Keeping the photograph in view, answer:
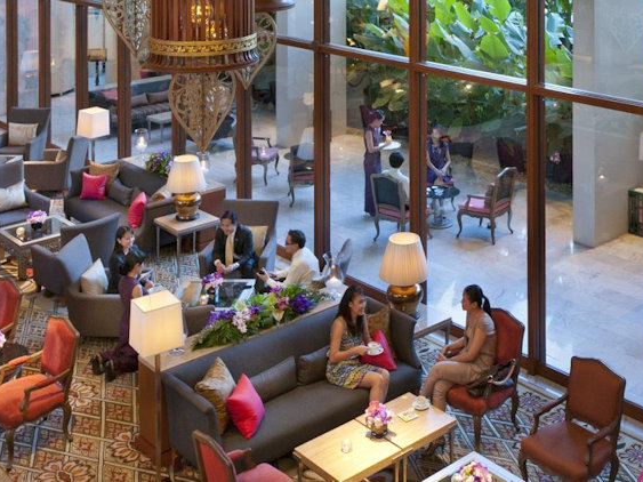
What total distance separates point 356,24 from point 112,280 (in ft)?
12.3

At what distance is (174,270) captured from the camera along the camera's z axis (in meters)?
12.7

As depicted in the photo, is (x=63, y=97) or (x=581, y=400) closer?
(x=581, y=400)

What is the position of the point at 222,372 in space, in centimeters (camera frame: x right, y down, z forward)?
(-77, 103, 817)

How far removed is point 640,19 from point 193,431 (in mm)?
4815

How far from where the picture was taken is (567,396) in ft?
26.5

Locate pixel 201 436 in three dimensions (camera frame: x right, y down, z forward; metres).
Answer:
(-0.81, 1.32, 7.07)

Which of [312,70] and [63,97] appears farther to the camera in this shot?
[63,97]

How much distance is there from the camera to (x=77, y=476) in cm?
835

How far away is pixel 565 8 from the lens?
8976 mm

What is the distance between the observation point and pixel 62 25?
1722 centimetres

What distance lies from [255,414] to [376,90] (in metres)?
4.37

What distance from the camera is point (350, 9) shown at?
1133 cm

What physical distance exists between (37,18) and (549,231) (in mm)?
11871

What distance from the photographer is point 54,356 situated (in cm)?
888

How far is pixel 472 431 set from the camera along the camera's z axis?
29.2 ft

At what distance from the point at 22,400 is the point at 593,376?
4.58 m

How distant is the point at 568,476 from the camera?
24.6 ft

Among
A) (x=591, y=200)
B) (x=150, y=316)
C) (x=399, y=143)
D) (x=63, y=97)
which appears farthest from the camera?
(x=63, y=97)

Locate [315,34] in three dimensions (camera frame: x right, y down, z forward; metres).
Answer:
(-0.06, -2.33, 11.79)

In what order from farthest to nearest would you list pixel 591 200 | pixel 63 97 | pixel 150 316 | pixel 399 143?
1. pixel 63 97
2. pixel 399 143
3. pixel 591 200
4. pixel 150 316

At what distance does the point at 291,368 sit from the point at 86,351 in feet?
9.17

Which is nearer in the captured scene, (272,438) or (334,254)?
(272,438)
